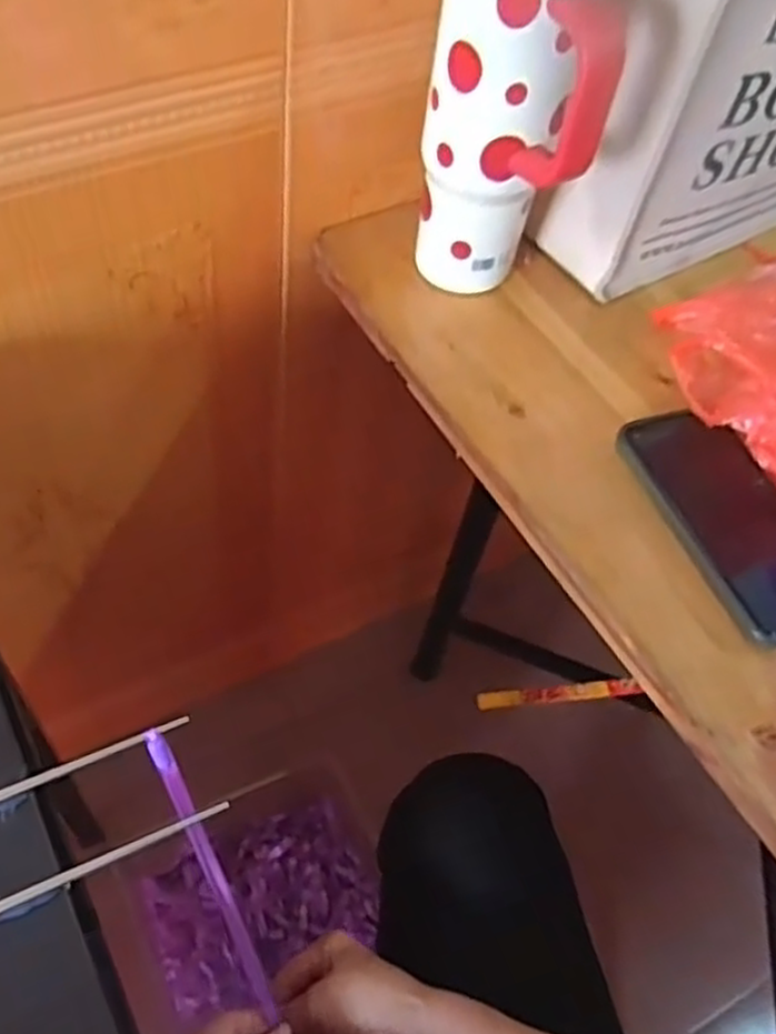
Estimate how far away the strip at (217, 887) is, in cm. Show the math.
Edge pixels: (151, 730), (276, 1024)
Actual size ≈ 18.3 cm
Size in pixels = √((276 - 151)² + (1024 - 730)²) = 319 px
Focal length ≈ 820 px
Distance = focal length · actual size / size in pixels = 820 · 18.3 / 319 = 47.0 cm
